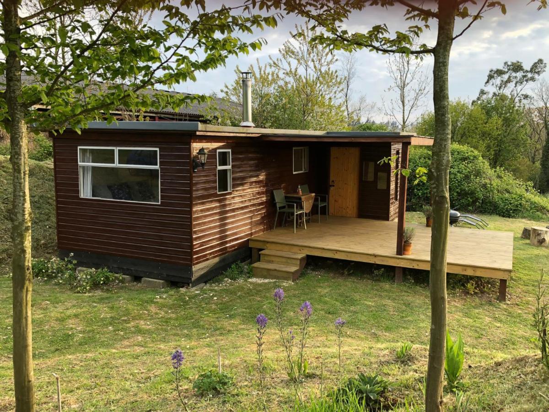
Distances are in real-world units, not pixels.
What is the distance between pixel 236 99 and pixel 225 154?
15.1m

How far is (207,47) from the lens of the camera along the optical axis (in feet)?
10.7

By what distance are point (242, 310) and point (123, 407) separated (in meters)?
3.48

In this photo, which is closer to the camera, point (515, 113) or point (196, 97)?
point (196, 97)

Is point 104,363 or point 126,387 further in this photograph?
point 104,363

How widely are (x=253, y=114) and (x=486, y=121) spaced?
1261 cm

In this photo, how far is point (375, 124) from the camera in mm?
28797

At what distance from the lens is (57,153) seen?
28.7 ft

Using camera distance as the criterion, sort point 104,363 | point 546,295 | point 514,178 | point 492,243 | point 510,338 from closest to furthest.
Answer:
1. point 104,363
2. point 510,338
3. point 546,295
4. point 492,243
5. point 514,178

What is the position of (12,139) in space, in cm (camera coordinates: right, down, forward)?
(-152, -38, 258)

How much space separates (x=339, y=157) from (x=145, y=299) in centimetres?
690

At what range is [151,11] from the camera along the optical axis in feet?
9.40

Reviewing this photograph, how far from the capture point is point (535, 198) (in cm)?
1655

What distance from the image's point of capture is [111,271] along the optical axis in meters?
8.48

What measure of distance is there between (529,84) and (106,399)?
129 ft

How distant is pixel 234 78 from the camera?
2247 cm

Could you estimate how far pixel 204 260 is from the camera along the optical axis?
8047 millimetres

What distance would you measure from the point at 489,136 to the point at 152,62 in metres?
24.1

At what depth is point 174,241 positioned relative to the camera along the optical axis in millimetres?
7828

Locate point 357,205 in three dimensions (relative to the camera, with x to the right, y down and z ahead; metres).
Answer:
(2.26, -0.01, 12.11)

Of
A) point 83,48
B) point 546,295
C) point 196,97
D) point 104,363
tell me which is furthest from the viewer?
point 546,295

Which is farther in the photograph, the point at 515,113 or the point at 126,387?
the point at 515,113

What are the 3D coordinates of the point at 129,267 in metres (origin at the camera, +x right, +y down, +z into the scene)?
(-2.71, 1.15, 8.30)
